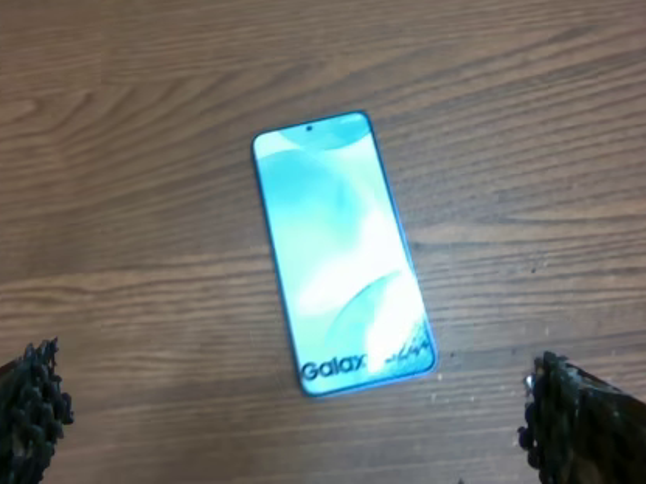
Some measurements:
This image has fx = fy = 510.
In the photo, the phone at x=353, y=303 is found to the right of the gripper.
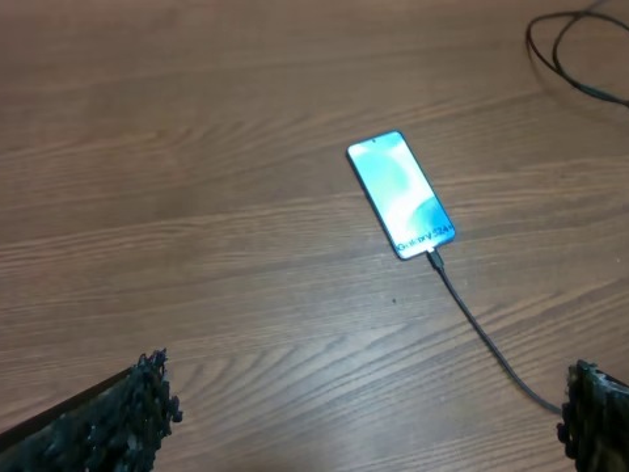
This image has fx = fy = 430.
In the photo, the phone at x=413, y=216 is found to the right of the gripper.
